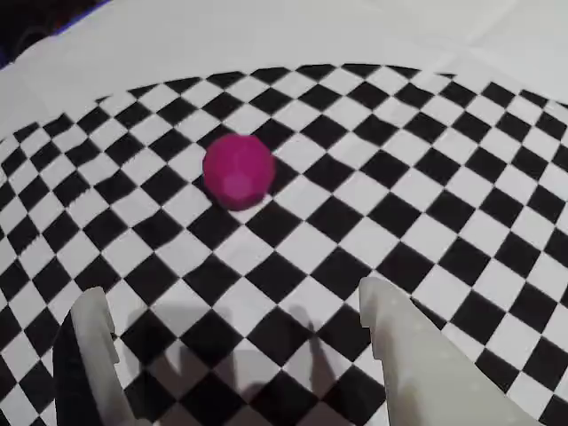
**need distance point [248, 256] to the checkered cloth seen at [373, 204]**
About 6.4 centimetres, straight-line.

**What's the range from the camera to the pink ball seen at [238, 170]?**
Approximately 20.7 centimetres.

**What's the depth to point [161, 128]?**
26.6 centimetres.

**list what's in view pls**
A round magenta object, a black-and-white checkered surface with a white area behind it, and two pale gripper fingers.

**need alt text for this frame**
Wrist-camera view of a round magenta object on a black-and-white checkered surface, with gripper fingers at the bottom edge.

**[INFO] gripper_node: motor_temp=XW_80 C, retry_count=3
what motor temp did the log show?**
The log shows a motor temp of XW_80 C.

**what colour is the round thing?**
It's magenta pink.

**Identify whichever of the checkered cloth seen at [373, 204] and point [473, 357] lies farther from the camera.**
It's the checkered cloth seen at [373, 204].

